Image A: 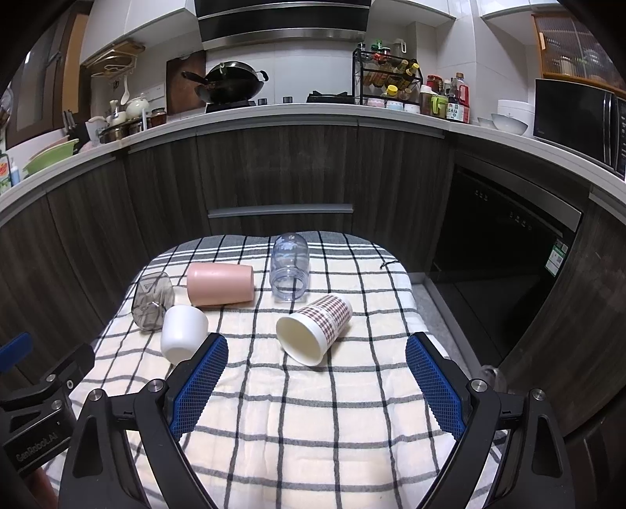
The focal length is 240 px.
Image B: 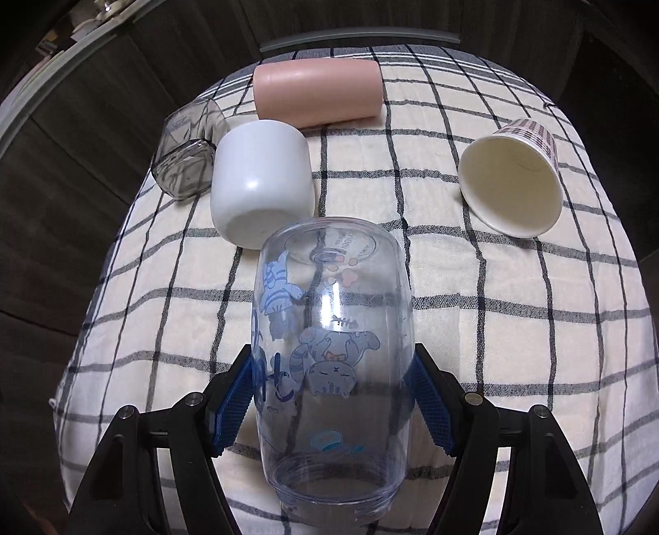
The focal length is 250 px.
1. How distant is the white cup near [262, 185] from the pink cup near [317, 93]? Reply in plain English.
The estimated distance from the white cup near [262, 185] to the pink cup near [317, 93] is 11.2 cm.
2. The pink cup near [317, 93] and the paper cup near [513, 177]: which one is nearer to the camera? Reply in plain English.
Measured from the camera, the closer of the pink cup near [317, 93] and the paper cup near [513, 177] is the paper cup.
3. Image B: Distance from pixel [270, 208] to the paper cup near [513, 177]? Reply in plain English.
The estimated distance from pixel [270, 208] to the paper cup near [513, 177] is 14.3 cm.
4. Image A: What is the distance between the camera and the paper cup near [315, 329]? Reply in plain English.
Judging by eye, the paper cup near [315, 329] is 26.5 cm from the camera.
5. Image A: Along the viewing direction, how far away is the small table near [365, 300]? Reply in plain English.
Along the camera's viewing axis, the small table near [365, 300] is 39.7 cm out.
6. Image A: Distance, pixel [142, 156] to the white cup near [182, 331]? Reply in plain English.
The estimated distance from the white cup near [182, 331] to pixel [142, 156] is 88.0 cm.
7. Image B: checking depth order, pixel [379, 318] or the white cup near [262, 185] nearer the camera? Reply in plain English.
Out of pixel [379, 318] and the white cup near [262, 185], closest to the camera is pixel [379, 318].
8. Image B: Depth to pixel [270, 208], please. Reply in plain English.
The distance from the camera to pixel [270, 208] is 12.5 cm.
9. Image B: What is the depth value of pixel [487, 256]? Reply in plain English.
The distance between the lens and pixel [487, 256] is 14.5 cm.
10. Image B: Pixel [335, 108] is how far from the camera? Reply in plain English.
The distance from the camera to pixel [335, 108] comes out to 17.5 cm.
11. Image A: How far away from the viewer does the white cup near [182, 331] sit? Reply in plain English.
The estimated depth of the white cup near [182, 331] from the camera is 25.9 cm.
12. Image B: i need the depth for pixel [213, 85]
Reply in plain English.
The camera is separated from pixel [213, 85] by 29.9 cm.
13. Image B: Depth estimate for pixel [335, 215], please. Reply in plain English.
Along the camera's viewing axis, pixel [335, 215] is 17.1 cm out.
